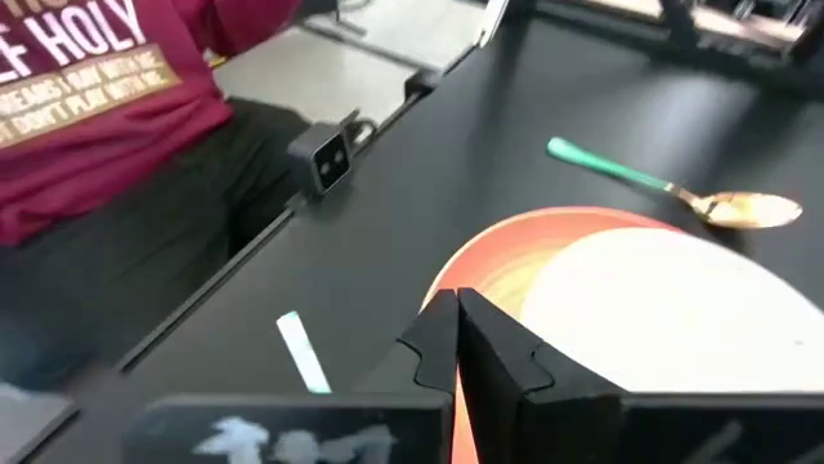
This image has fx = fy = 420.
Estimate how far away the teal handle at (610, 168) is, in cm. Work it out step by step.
Real span ≈ 11.2 cm
Edges: (547, 143), (665, 190)
Apparent span = √((665 − 547)² + (190 − 143)²) = 127 px
Depth = focal length × real span ÷ apparent span = 420 × 11.2 ÷ 127 = 37.0 cm
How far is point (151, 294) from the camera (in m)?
0.519
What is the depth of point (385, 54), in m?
2.060
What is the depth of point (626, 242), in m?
0.257
